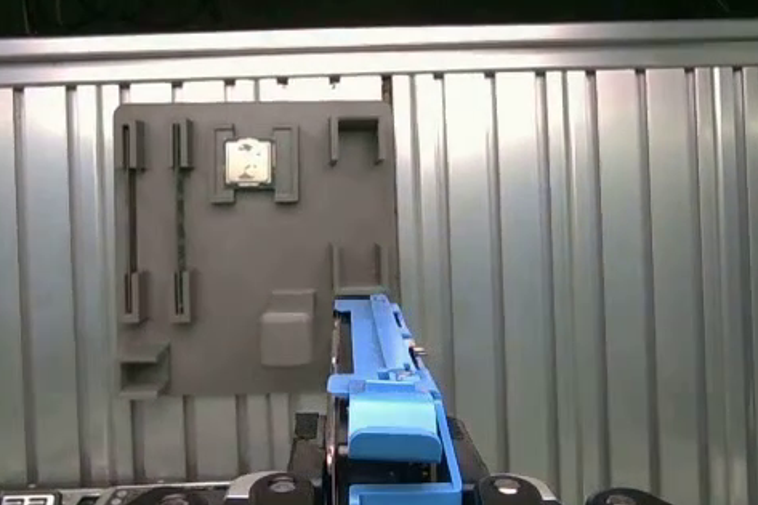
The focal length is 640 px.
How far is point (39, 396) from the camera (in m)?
0.475
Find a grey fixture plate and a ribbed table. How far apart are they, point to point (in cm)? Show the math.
Grey fixture plate: at (258, 244), depth ~ 47.1 cm
Ribbed table: at (633, 284), depth ~ 49.5 cm
Difference across the image ~ 29.2 cm
Depth difference = 49.5 - 47.1 = 2.4 cm
Distance = sqrt(difference across the image**2 + depth difference**2) = sqrt(29.2**2 + 2.4**2) = 29.3 cm
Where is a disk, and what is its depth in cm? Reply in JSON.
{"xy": [382, 364], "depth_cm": 15.9}
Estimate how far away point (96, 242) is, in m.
0.477
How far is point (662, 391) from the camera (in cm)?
49.5
